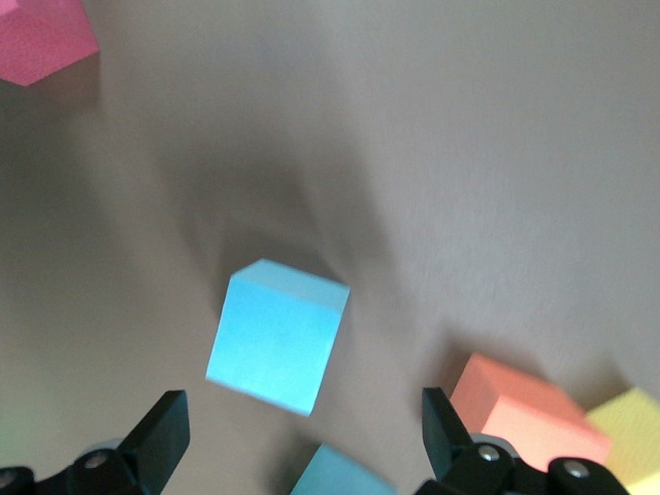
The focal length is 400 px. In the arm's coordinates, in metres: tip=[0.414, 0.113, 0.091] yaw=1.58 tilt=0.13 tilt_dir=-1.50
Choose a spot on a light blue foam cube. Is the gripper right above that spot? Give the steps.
Light blue foam cube: at (281, 317)
Where the gripper would land: (320, 356)
Offset right in the image ≈ -0.020 m
Offset up in the image ≈ 0.019 m
Image right, in the arm's axes = (cos(yaw), sin(yaw)) = (cos(1.58), sin(1.58)) = (-0.009, 1.000)
Image up, in the arm's axes = (-sin(yaw), cos(yaw)) = (-1.000, -0.009)
Move = offset right × image right + offset up × image up = -0.020 × (-0.009, 1.000) + 0.019 × (-1.000, -0.009) = (-0.019, -0.020) m
New position = tip + move = (0.414, 0.113) + (-0.019, -0.020) = (0.395, 0.093) m
Distance to move = √((-0.019)² + (-0.020)²) = 0.028 m
Lined up (within 0.02 m)? 0.028 ≥ 0.02, so no
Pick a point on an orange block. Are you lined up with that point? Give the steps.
Orange block: at (498, 401)
Where the gripper would land: (320, 356)
Offset right in the image ≈ 0.091 m
Offset up in the image ≈ -0.023 m
Image right, in the arm's axes = (cos(yaw), sin(yaw)) = (cos(1.58), sin(1.58)) = (-0.009, 1.000)
Image up, in the arm's axes = (-sin(yaw), cos(yaw)) = (-1.000, -0.009)
Move = offset right × image right + offset up × image up = 0.091 × (-0.009, 1.000) + (-0.023) × (-1.000, -0.009) = (0.022, 0.091) m
New position = tip + move = (0.414, 0.113) + (0.022, 0.091) = (0.436, 0.204) m
Distance to move = √(0.022² + 0.091²) = 0.094 m
Lined up (within 0.02 m)? 0.094 ≥ 0.02, so no
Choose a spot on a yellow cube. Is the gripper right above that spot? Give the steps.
Yellow cube: at (629, 418)
Where the gripper would land: (320, 356)
Offset right in the image ≈ 0.176 m
Offset up in the image ≈ -0.049 m
Image right, in the arm's axes = (cos(yaw), sin(yaw)) = (cos(1.58), sin(1.58)) = (-0.009, 1.000)
Image up, in the arm's axes = (-sin(yaw), cos(yaw)) = (-1.000, -0.009)
Move = offset right × image right + offset up × image up = 0.176 × (-0.009, 1.000) + (-0.049) × (-1.000, -0.009) = (0.047, 0.176) m
New position = tip + move = (0.414, 0.113) + (0.047, 0.176) = (0.461, 0.289) m
Distance to move = √(0.047² + 0.176²) = 0.182 m
Lined up (within 0.02 m)? 0.182 ≥ 0.02, so no
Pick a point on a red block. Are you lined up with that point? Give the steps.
Red block: at (46, 35)
Where the gripper would land: (320, 356)
Offset right in the image ≈ -0.160 m
Offset up in the image ≈ 0.174 m
Image right, in the arm's axes = (cos(yaw), sin(yaw)) = (cos(1.58), sin(1.58)) = (-0.009, 1.000)
Image up, in the arm's axes = (-sin(yaw), cos(yaw)) = (-1.000, -0.009)
Move = offset right × image right + offset up × image up = -0.160 × (-0.009, 1.000) + 0.174 × (-1.000, -0.009) = (-0.173, -0.162) m
New position = tip + move = (0.414, 0.113) + (-0.173, -0.162) = (0.241, -0.049) m
Distance to move = √((-0.173)² + (-0.162)²) = 0.237 m
Lined up (within 0.02 m)? 0.237 ≥ 0.02, so no
